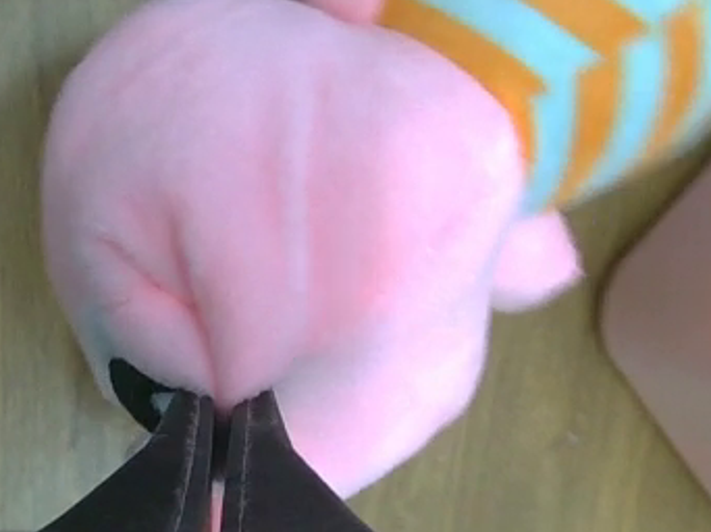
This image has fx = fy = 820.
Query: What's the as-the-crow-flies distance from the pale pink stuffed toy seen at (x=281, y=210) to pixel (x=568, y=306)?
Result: Approximately 0.17 m.
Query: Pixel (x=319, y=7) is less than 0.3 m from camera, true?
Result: Yep
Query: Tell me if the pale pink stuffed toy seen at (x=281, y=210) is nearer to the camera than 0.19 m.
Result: Yep
